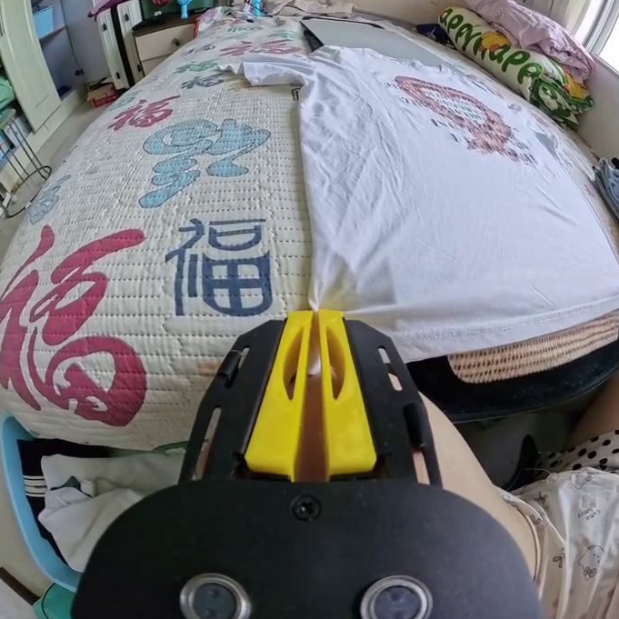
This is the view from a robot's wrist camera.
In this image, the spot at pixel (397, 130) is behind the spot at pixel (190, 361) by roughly 154mm.
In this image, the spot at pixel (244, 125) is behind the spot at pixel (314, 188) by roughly 71mm.
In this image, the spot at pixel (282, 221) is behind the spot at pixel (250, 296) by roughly 42mm.
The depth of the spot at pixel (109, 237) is 248mm.
